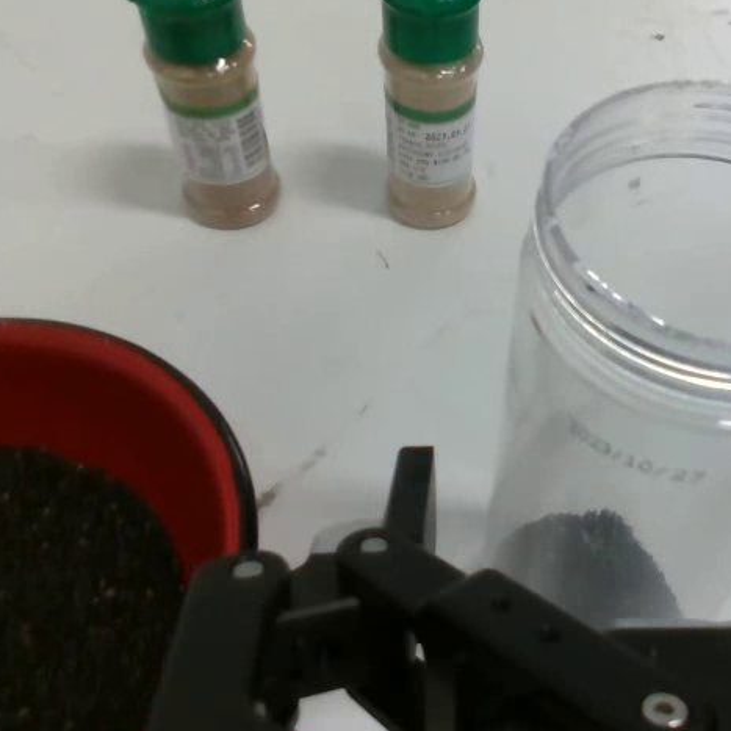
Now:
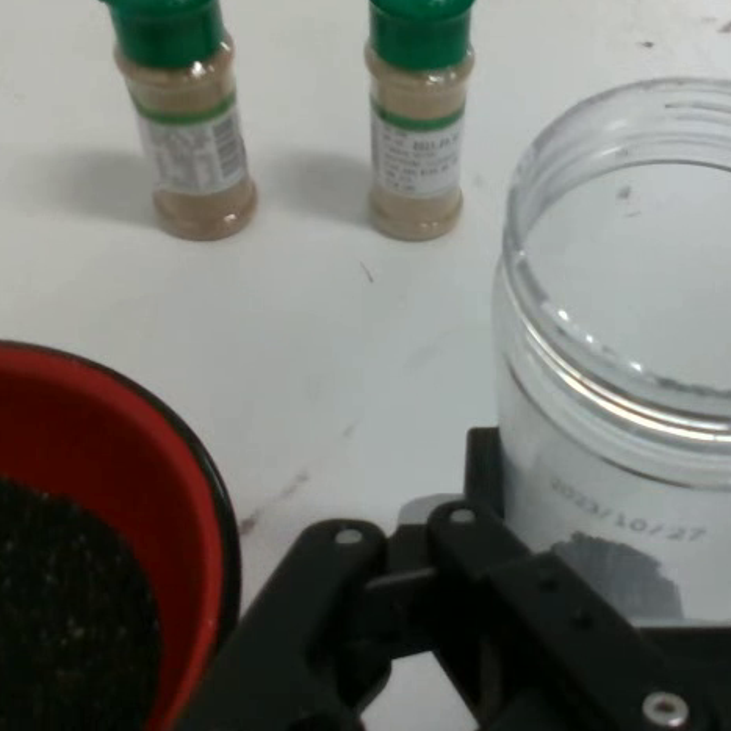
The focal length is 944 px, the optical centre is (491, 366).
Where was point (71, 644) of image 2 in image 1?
[102, 603]
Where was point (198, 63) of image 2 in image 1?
[221, 59]
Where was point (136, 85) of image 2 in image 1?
[165, 81]
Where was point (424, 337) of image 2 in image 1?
[438, 321]
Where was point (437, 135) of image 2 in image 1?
[449, 126]
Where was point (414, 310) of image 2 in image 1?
[427, 295]
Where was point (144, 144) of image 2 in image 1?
[173, 137]
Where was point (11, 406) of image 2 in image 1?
[48, 382]
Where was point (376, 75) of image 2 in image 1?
[389, 70]
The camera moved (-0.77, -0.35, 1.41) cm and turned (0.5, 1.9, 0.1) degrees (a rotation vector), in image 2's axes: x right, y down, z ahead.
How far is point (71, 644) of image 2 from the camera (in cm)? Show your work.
Same point in image 1: (102, 603)
Lens distortion: small
With the camera's turn undone = (102, 603) rotated by (-0.5, -1.9, -0.1) degrees = (64, 616)
Disparity in y = 616 − 644 = -28 px
Pixels from centre = 616 − 366 = 250 px
Depth = (focal length × move down − pixels from centre × move ahead) ÷ disparity = (944 × (-0.35) − 250 × 1.41) ÷ (-28) = (-330.4 − 352.5) ÷ (-28) = -682.9 ÷ (-28) = 24.4 cm
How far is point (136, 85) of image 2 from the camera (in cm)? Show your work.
Same point in image 1: (165, 81)
Lens distortion: small
With the camera's turn undone = (165, 81) rotated by (-0.5, -1.9, -0.1) degrees = (130, 87)
Disparity in x = 130 − 136 = -6 px, too small to triangulate
Depth ≈ 30.7 cm
